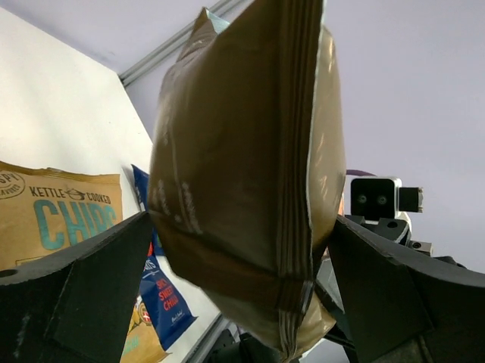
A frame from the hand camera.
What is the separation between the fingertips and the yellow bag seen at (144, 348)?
28.6 cm from the fingertips.
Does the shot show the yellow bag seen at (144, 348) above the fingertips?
No.
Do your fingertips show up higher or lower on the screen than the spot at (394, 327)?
In the photo, the fingertips appear higher than the spot at (394, 327).
